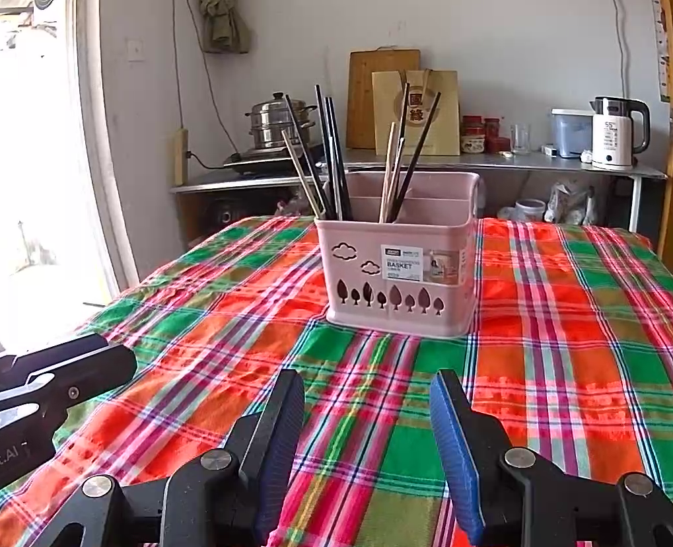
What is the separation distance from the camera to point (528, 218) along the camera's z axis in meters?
1.479

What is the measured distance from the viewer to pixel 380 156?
1.444m

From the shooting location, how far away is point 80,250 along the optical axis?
1486 millimetres

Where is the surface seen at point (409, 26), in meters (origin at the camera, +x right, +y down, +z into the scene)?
(0.293, -1.049, 1.473)

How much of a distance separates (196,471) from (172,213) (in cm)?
166.6

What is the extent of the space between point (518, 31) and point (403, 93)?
2.152 feet

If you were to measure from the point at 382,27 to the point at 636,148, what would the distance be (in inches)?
44.46

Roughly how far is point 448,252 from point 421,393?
0.396ft

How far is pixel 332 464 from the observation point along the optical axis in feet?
0.806

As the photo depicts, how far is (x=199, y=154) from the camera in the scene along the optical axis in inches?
65.64

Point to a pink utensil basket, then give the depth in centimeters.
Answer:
[401, 279], 36.9 centimeters

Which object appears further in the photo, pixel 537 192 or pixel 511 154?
pixel 537 192

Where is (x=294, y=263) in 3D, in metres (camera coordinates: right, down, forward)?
(-0.059, -0.014, 0.574)

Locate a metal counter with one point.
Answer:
(432, 164)

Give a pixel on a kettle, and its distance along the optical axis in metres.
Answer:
[617, 134], 0.993 metres

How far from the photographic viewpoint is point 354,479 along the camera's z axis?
0.232 metres

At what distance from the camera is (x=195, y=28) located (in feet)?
4.881

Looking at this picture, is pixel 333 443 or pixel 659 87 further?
pixel 659 87

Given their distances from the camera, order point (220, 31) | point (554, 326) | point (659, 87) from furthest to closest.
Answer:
point (220, 31) → point (659, 87) → point (554, 326)

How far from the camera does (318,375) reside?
0.337 m
